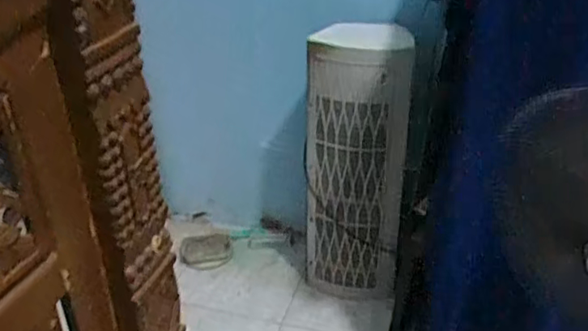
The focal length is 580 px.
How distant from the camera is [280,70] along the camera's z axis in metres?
1.58

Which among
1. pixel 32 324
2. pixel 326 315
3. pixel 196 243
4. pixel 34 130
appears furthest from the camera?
pixel 196 243

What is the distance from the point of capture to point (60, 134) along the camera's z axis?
69.0cm

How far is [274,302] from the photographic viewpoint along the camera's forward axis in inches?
73.74

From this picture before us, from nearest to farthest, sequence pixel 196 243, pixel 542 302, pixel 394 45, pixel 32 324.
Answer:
1. pixel 32 324
2. pixel 542 302
3. pixel 394 45
4. pixel 196 243

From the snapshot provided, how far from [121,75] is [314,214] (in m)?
1.07

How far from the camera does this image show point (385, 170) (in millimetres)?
1704

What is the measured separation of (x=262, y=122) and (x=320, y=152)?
0.898 ft

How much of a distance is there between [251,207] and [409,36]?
94.6 cm

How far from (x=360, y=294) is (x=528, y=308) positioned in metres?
0.58

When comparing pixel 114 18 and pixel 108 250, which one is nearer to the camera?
pixel 114 18

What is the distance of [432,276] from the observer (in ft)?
4.95

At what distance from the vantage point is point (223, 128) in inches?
74.58

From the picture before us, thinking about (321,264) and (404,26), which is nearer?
(404,26)

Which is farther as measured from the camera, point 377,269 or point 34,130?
point 377,269

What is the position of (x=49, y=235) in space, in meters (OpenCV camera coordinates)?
(-0.307, 0.088, 0.733)

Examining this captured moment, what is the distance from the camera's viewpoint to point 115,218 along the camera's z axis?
0.79m

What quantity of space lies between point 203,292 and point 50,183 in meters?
1.23

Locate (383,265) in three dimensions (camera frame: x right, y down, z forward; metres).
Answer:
(0.276, 0.308, 1.794)

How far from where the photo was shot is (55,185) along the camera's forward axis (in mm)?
715

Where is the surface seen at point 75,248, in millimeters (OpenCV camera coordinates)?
(-288, 110, 770)

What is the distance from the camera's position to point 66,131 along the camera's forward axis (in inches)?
27.32

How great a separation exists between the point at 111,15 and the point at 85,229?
0.28 metres
